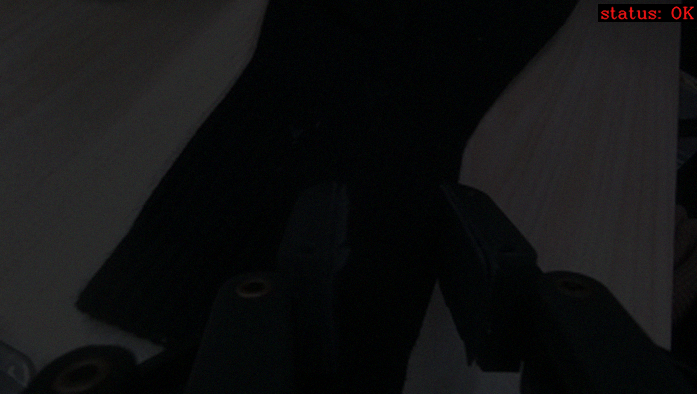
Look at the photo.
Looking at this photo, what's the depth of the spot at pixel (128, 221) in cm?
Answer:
10.3 cm
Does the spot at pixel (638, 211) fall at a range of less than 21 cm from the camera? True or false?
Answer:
true
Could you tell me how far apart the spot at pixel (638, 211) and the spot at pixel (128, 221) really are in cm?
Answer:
16.3 cm
